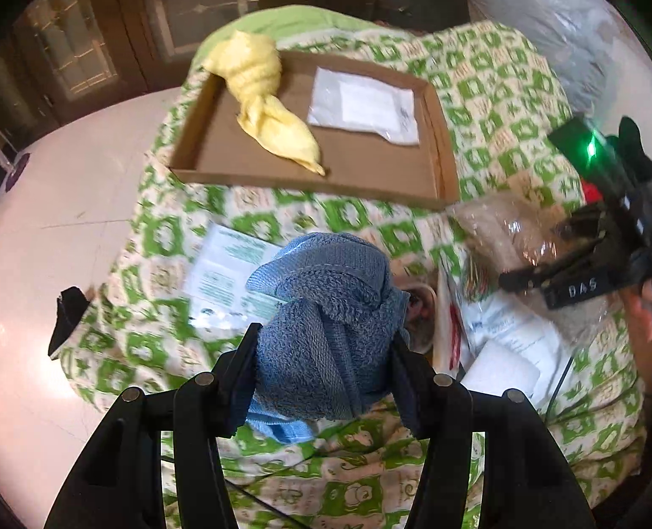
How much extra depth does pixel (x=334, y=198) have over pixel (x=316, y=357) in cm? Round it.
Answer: About 17 centimetres.
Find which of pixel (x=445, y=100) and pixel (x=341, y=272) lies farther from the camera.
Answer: Pixel (x=445, y=100).
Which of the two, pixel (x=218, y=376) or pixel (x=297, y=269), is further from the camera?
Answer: Pixel (x=297, y=269).
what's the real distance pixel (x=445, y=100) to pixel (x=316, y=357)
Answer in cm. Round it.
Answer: About 42 centimetres.
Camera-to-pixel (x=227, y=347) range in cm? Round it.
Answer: About 20 centimetres.
